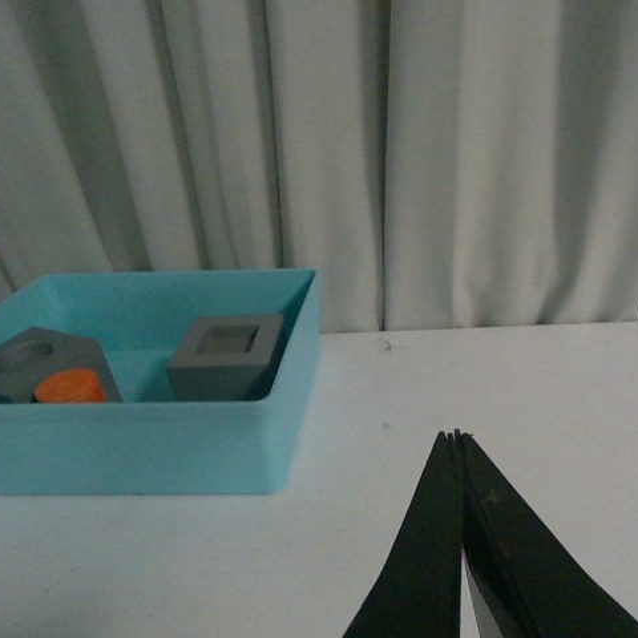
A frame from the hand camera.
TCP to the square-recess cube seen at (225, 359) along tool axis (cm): 31.4
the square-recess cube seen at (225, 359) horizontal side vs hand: left
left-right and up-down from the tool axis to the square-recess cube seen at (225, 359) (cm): 15.5 to the left, then 19.1 down
